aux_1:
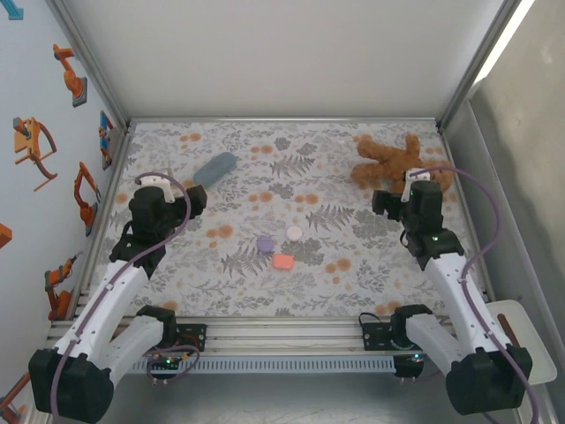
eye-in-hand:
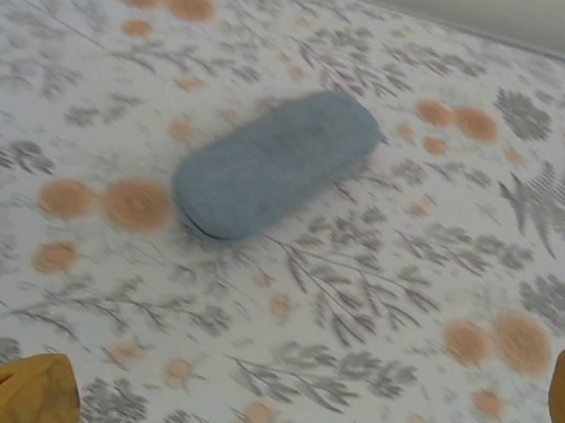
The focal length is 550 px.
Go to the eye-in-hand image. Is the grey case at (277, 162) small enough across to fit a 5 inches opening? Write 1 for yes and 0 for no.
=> 1
